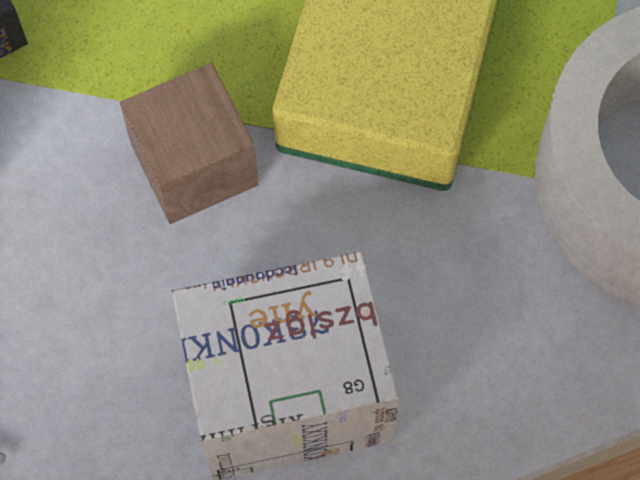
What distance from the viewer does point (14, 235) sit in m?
0.629

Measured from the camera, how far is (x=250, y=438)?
1.794 feet

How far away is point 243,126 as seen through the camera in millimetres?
601

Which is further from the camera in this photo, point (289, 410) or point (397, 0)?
point (397, 0)

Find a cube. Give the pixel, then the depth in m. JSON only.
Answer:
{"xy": [190, 142], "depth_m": 0.599}

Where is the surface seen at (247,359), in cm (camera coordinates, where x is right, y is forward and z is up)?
(-2.5, 54.6, -4.1)

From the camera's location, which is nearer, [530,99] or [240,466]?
[240,466]

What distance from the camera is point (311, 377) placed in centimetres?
54.3

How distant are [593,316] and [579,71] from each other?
3.74 inches

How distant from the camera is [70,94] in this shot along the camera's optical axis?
2.139 feet

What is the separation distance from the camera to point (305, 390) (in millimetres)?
542

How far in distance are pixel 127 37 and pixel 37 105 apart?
4.7cm

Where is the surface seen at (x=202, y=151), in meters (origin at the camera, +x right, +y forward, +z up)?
(-0.044, 0.597, 0.033)

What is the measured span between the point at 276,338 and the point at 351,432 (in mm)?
49

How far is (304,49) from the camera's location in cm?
61.6

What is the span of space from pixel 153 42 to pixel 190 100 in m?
0.064

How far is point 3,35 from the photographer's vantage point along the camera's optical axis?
2.108 feet

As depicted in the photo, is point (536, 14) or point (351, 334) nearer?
point (351, 334)
